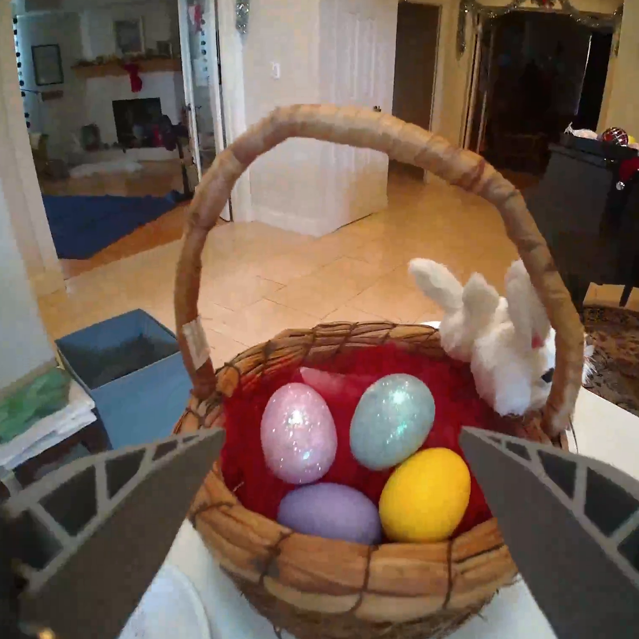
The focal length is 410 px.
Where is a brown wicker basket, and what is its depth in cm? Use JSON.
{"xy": [351, 599], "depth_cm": 16.0}
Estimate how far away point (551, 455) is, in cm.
8.9
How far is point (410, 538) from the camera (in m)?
0.184
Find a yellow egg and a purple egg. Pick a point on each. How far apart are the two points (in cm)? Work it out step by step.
Yellow egg: at (426, 494), depth ≈ 18.9 cm
Purple egg: at (335, 512), depth ≈ 19.3 cm
Gap across the image ≈ 4.4 cm
Depth gap = 19.3 − 18.9 = 0.4 cm
Straight-line distance = √(gap across the image² + depth gap²) = √(4.4² + 0.4²) = 4.4 cm
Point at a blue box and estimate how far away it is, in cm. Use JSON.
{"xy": [124, 357], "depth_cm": 149.9}
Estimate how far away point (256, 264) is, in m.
2.761
